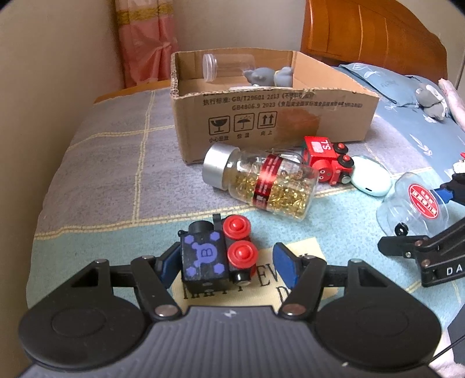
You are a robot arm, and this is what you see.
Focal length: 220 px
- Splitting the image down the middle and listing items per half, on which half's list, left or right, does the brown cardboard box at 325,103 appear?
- right
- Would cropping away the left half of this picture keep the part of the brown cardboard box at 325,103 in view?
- yes
